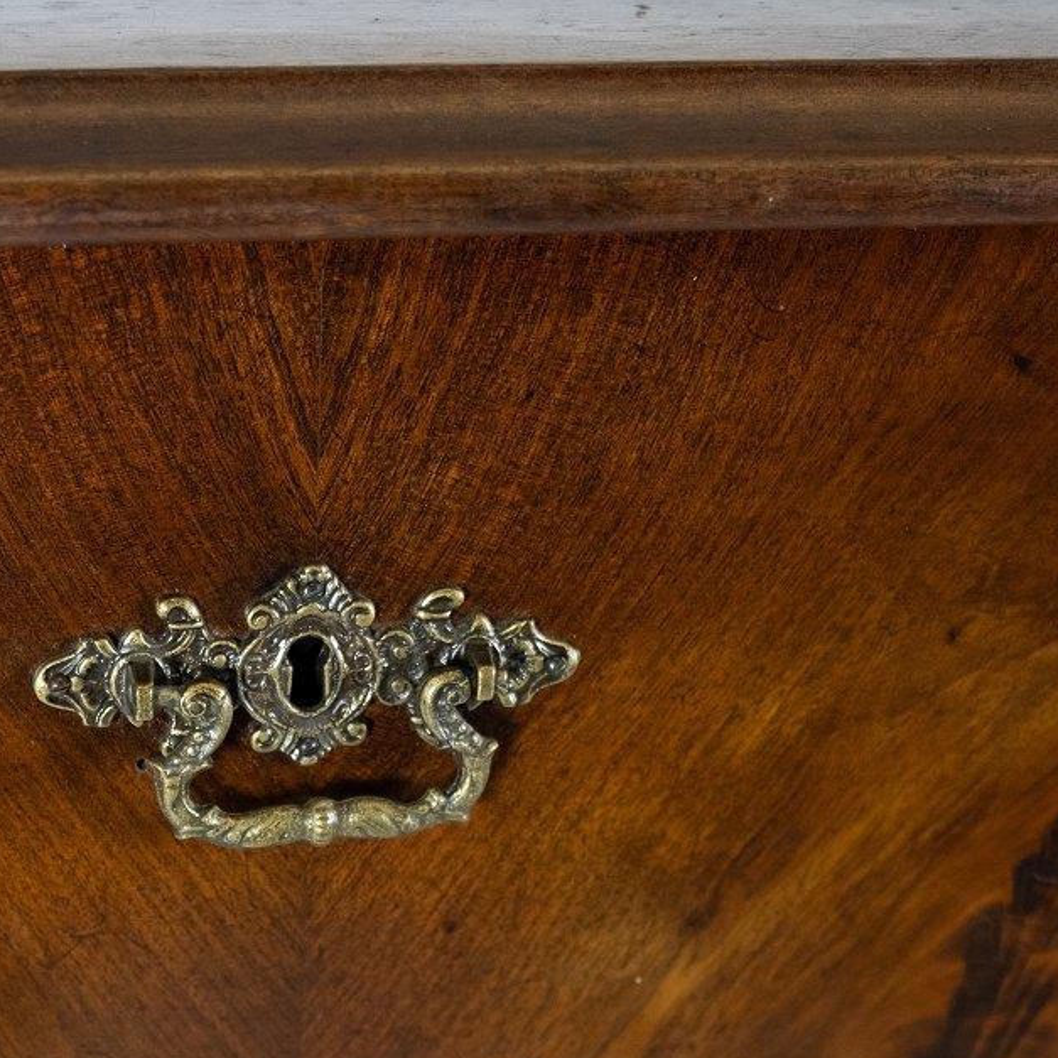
**longest dimension the decorative brass hardware located at column 307, row 697
Reply in plain English.**
Probably 113mm.

